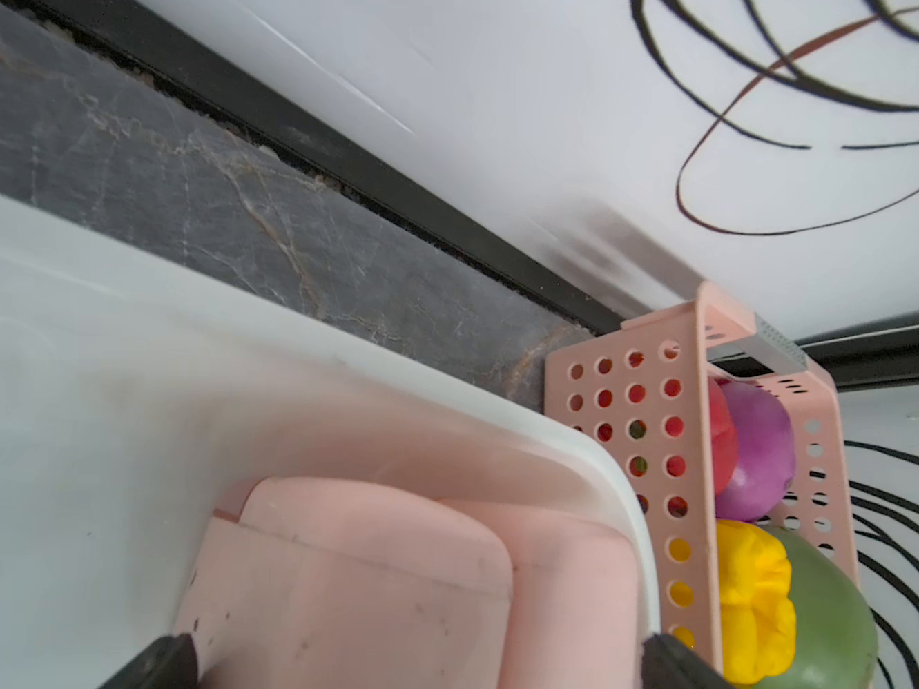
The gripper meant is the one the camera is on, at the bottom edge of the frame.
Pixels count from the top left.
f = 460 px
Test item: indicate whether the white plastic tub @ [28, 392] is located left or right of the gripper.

Pretty sure it's left.

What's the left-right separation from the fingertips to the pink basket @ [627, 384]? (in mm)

Approximately 92 mm to the right.

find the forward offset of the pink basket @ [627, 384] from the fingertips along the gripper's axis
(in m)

That'd be 0.125 m.

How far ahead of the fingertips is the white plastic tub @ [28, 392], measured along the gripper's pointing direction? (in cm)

4.1 cm forward.

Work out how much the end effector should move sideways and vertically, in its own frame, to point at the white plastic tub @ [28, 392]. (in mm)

It's 99 mm to the left and 36 mm up.

